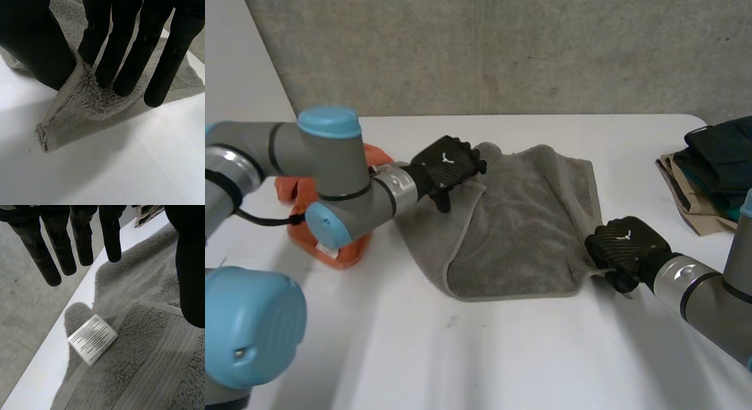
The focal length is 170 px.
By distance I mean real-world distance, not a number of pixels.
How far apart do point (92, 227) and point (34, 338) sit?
56.7 centimetres

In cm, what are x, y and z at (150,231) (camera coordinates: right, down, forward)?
(13.1, -20.7, 45.1)

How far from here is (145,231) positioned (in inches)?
19.00

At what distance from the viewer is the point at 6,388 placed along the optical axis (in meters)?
0.440

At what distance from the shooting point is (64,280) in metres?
0.616

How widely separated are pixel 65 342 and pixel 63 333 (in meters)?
0.054

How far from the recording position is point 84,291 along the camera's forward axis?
55.3cm

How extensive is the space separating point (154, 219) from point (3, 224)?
0.453 m

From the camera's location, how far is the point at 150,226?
48.1 cm

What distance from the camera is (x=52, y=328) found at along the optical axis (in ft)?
1.777

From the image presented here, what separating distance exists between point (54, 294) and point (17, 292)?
0.115 metres

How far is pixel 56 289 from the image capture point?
58.7cm

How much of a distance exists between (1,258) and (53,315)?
0.722 feet

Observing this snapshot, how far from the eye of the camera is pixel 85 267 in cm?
70.0

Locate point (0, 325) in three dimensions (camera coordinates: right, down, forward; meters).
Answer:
(-0.269, 0.047, 0.457)

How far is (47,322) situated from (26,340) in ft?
0.275

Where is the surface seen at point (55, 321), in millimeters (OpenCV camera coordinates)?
(-153, 46, 560)

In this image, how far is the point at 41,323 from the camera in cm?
52.9
